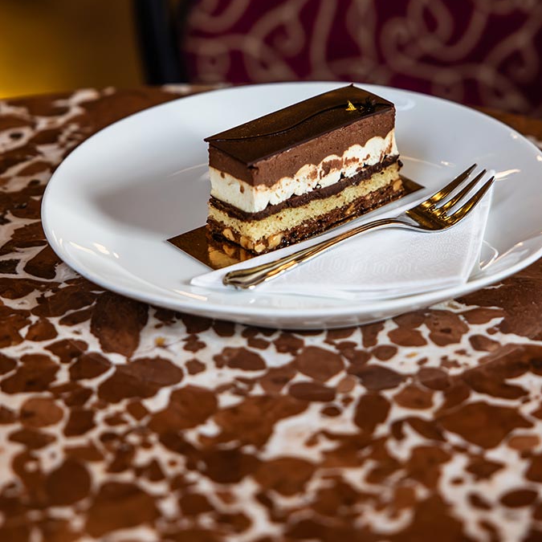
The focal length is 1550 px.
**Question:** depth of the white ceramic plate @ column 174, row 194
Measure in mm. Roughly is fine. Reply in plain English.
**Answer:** Looks like 691 millimeters.

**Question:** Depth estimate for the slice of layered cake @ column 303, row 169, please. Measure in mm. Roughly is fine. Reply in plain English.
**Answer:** Looks like 656 millimeters.

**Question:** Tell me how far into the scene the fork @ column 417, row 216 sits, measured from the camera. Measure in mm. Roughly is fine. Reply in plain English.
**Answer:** Approximately 660 millimeters.

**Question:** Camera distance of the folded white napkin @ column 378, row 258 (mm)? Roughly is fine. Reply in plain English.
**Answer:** That's 627 millimeters.

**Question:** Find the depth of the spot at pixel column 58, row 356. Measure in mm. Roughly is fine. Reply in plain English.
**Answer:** That's 582 millimeters.

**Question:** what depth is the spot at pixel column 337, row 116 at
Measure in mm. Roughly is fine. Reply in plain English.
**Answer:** Around 668 millimeters.

